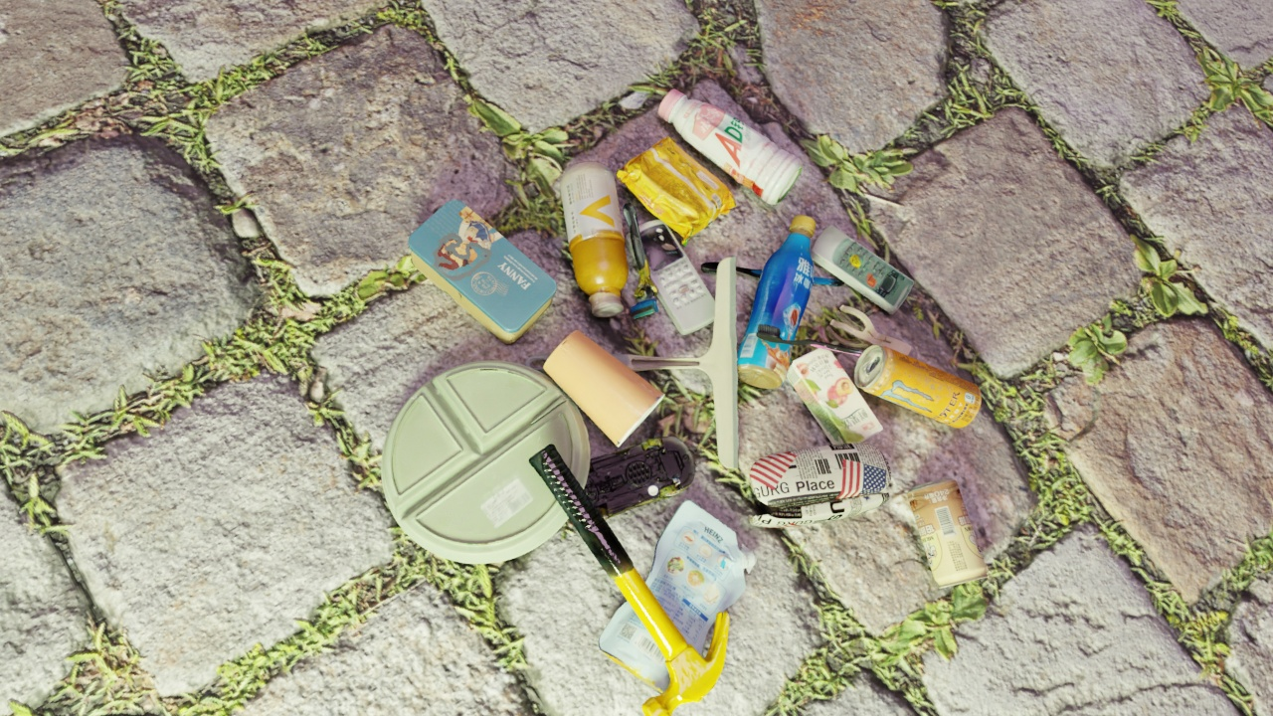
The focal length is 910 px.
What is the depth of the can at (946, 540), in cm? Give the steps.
Edges: (929, 484), (963, 583)
Actual size ≈ 12.0 cm
Apparent size = √((963 - 929)² + (583 - 484)²) = 105 px
Depth = focal length · actual size / apparent size = 910 · 12.0 / 105 = 104.0 cm
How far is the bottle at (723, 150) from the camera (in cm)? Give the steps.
Edges: (664, 96), (791, 187)
Actual size ≈ 20.1 cm
Apparent size = √((791 - 664)² + (187 - 96)²) = 156 px
Depth = focal length · actual size / apparent size = 910 · 20.1 / 156 = 117.2 cm
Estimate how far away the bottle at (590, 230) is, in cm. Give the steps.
Edges: (584, 162), (609, 318)
Actual size ≈ 18.9 cm
Apparent size = √((609 - 584)² + (318 - 162)²) = 158 px
Depth = focal length · actual size / apparent size = 910 · 18.9 / 158 = 108.9 cm
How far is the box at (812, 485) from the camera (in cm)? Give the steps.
Edges: (754, 494), (890, 473)
Actual size ≈ 15.6 cm
Apparent size = √((890 - 754)² + (494 - 473)²) = 138 px
Depth = focal length · actual size / apparent size = 910 · 15.6 / 138 = 102.9 cm
